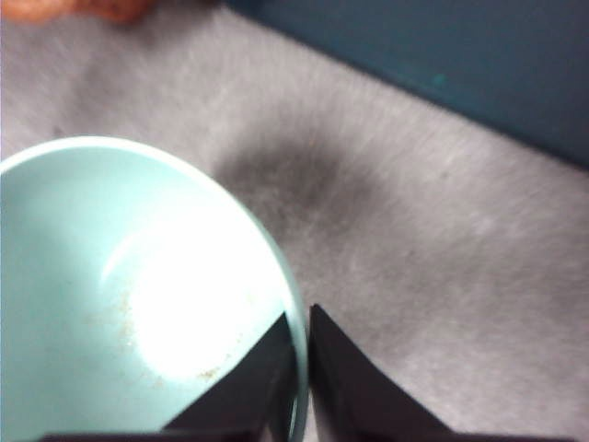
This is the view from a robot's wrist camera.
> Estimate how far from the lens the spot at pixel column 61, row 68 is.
22.4 centimeters.
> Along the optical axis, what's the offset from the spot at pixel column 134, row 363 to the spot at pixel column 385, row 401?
-9.1 centimeters.
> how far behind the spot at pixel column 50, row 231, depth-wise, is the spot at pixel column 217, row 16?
6.5 centimeters.
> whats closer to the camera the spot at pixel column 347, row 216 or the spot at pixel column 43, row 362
The spot at pixel column 43, row 362.
